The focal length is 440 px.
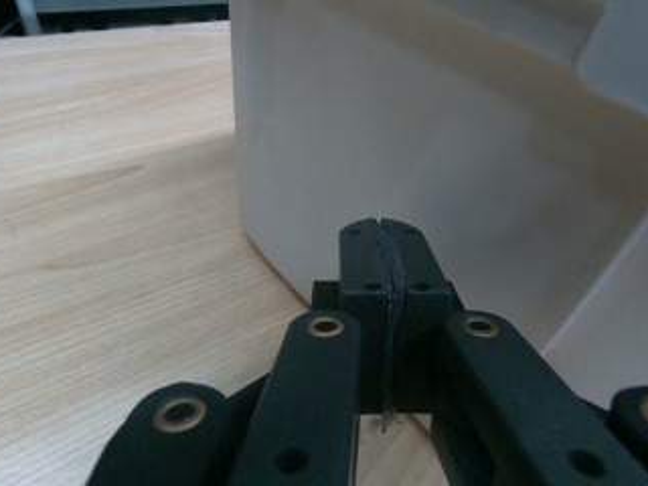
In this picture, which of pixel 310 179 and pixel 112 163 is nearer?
pixel 310 179

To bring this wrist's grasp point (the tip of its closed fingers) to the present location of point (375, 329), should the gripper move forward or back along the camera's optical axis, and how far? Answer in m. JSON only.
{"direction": "back", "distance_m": 0.033}

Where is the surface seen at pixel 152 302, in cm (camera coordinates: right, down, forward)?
(-6.6, 2.3, 16.9)

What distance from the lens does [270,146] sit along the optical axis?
0.505 ft

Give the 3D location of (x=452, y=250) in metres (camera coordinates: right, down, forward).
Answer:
(0.029, 0.002, 0.098)

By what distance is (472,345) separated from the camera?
0.225 ft

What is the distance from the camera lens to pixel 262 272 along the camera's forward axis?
0.187 metres

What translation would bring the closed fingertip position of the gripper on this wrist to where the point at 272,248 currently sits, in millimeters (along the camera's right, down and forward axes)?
(-35, -4, 69)

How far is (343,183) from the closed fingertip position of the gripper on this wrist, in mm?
26

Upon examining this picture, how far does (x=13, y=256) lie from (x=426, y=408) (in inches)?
6.88

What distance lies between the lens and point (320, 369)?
0.063m

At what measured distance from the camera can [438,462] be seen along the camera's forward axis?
0.449 ft

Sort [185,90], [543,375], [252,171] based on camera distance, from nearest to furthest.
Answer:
[543,375]
[252,171]
[185,90]

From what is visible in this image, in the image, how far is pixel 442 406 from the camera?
77 mm

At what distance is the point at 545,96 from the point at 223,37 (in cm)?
37.1

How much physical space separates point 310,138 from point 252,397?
8.0cm

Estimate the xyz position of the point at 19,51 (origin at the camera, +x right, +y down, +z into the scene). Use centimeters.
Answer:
(-21.5, -13.5, 31.2)

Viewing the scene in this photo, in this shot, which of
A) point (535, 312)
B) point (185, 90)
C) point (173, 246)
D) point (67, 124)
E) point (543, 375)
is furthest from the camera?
point (185, 90)

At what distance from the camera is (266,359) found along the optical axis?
6.20 inches

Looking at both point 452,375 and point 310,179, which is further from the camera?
point 310,179

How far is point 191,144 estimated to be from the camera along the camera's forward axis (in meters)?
0.252

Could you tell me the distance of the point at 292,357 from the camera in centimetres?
6.6

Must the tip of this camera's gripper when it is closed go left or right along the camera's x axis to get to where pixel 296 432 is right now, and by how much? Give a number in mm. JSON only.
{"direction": "left", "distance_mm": 17}

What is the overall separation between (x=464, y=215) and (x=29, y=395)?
0.141 meters

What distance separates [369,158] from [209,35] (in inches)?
13.29

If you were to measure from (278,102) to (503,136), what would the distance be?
0.075m

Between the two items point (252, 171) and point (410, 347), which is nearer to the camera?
point (410, 347)
